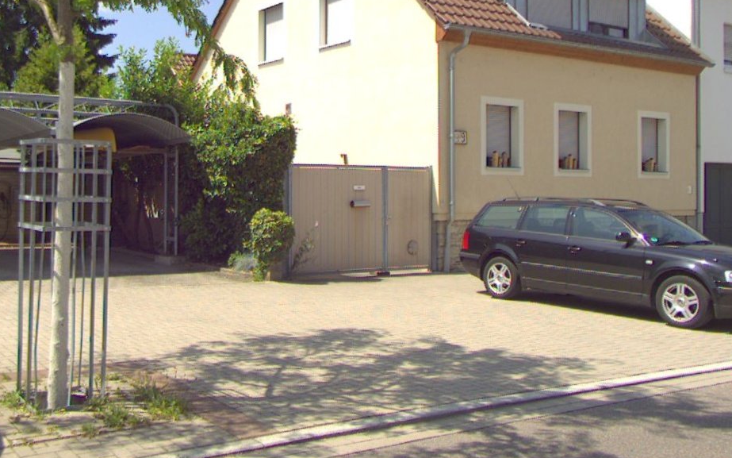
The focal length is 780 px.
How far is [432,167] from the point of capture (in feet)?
53.7

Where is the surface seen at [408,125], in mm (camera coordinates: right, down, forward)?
(826, -2086, 16802)

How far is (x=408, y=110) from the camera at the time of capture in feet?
55.0

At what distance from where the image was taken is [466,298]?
38.6 ft

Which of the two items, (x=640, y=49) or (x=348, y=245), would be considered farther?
(x=640, y=49)

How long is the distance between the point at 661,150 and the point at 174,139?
13.0 meters

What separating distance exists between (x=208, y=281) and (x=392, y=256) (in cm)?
475

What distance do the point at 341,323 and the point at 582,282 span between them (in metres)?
3.90

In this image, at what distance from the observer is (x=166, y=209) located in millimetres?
16104

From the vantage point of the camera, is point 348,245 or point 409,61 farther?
point 409,61

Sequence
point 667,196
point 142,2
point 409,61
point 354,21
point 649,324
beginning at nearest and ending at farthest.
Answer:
point 142,2
point 649,324
point 409,61
point 354,21
point 667,196

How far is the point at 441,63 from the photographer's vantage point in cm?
1640

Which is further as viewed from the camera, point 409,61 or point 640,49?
point 640,49

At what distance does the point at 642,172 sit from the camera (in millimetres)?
20995

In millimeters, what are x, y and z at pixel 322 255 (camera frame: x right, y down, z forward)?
(-841, 467, 14762)

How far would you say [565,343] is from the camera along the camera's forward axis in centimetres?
869

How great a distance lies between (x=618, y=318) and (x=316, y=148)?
10045mm

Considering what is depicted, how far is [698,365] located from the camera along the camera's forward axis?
7.98 m

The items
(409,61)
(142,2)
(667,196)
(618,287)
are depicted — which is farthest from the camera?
(667,196)

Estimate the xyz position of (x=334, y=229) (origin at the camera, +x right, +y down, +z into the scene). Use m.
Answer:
(-0.63, 0.02, 14.94)

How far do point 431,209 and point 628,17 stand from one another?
8.64 m

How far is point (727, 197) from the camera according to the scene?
80.5 ft

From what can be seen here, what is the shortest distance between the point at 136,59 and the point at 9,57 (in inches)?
1200
